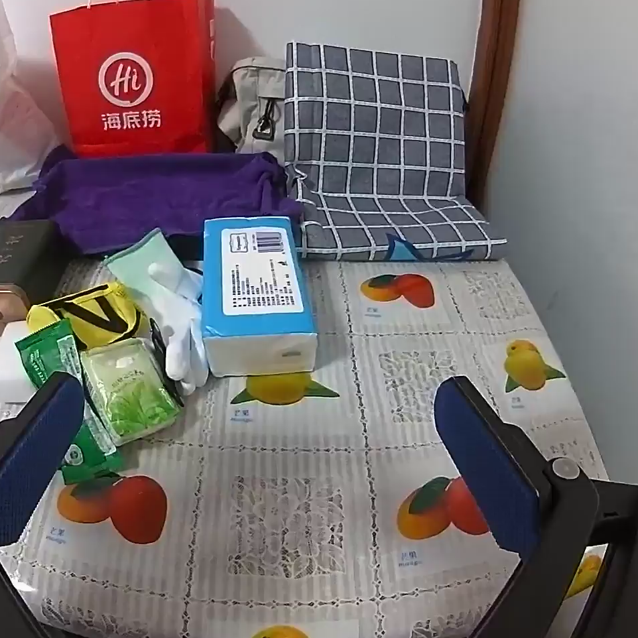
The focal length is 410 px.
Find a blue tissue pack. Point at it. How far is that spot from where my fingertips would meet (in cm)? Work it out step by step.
Where the fingertips would meet: pixel (264, 371), depth ≈ 12.9 cm
Blue tissue pack: pixel (257, 303), depth ≈ 33.2 cm
Ahead = object depth - fingertip depth = 33.2 - 12.9 = 20.3 cm
Right of the fingertips ≈ -0.4 cm
Down from the fingertips ≈ 0.0 cm
Distance = sqrt(ahead^2 + right^2 + down^2) = sqrt(20.3^2 + (-0.4)^2 + 0.0^2) = 20.3 cm
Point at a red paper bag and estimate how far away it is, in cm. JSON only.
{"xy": [134, 60], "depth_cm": 52.3}
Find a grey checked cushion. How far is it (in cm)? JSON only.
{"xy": [372, 121], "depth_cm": 52.9}
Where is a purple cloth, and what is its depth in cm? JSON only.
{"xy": [104, 206], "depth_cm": 54.7}
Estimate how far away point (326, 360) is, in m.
0.356
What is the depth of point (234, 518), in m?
0.244
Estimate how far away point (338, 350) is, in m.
0.367
